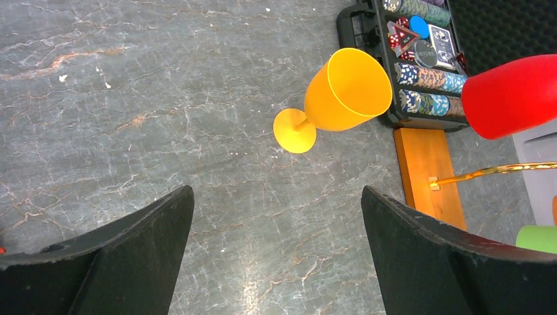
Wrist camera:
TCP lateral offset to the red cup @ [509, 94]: 25 centimeters right
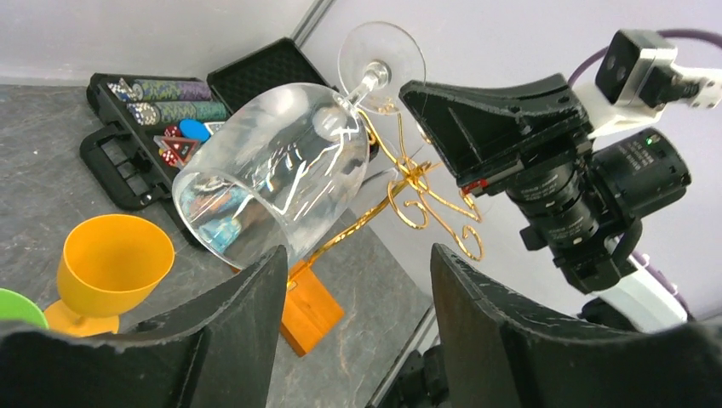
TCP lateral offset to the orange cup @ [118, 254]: 25 centimeters left
